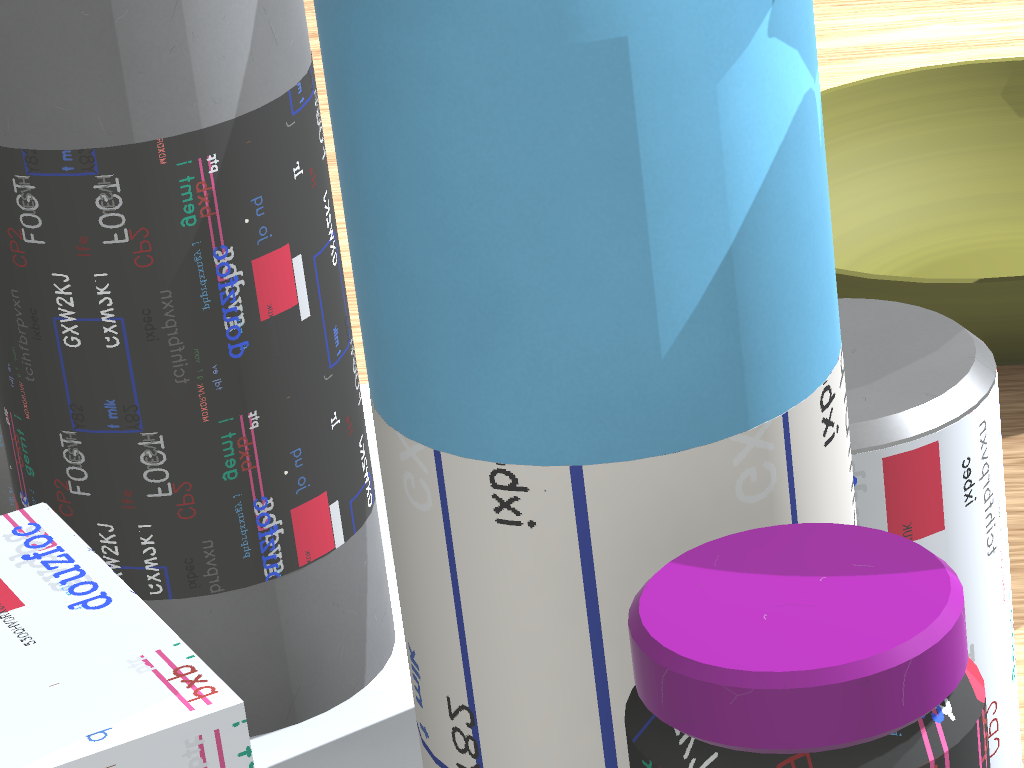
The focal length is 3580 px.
[request] What's the z-distance of the jar seen at (804, 656) from the camera in inches?
[reply] 22.3 inches
[request] What is the direct line distance between the jar seen at (804, 656) and point (354, 513) in inches?
[reply] 12.4 inches
[request] is point (706, 169) more distant from the lens than point (354, 513)
[reply] No
[request] Which sits further from the lens, point (153, 509) or point (926, 702)?
[reply] Point (153, 509)
[request] Which would the camera see as farther away: point (559, 45) or point (881, 280)?
[reply] Point (881, 280)
